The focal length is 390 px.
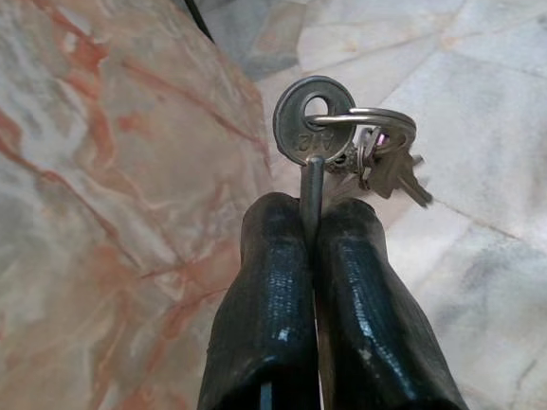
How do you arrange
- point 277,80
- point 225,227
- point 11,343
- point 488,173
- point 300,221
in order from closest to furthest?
point 300,221 < point 11,343 < point 225,227 < point 488,173 < point 277,80

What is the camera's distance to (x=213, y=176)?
0.52 m

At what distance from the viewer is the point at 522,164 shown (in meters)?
0.75

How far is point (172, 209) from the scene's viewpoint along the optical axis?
0.43 m

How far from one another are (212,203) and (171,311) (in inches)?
6.39

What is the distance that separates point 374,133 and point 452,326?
0.74m

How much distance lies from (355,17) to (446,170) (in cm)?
48.5

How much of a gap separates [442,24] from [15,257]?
0.97 m

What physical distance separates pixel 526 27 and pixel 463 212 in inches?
17.26

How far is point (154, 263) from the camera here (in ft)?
1.27

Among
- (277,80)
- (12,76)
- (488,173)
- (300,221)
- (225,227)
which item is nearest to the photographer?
(300,221)

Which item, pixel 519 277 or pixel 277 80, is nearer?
pixel 519 277

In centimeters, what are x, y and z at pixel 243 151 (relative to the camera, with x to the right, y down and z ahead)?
(-4.9, -8.8, 62.4)

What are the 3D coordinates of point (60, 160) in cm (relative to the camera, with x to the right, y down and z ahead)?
(-17.8, -3.7, 32.2)

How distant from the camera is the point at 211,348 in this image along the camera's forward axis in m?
0.06

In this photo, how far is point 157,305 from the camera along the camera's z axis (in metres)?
0.38

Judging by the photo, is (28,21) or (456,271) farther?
(456,271)

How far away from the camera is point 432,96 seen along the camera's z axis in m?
0.86

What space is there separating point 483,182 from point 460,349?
33.2cm

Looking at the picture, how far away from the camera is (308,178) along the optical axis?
0.09 m

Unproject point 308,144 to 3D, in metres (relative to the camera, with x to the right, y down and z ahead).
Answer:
(0.009, -0.015, 0.094)

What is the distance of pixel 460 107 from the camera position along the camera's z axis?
83.1 centimetres

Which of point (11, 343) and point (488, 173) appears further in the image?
point (488, 173)
